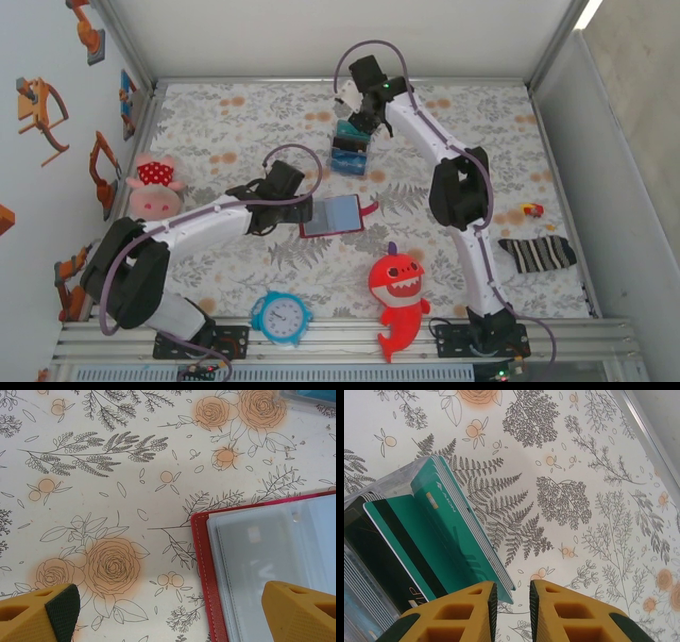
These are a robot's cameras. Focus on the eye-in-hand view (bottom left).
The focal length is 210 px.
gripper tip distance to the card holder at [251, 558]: 7.7 centimetres
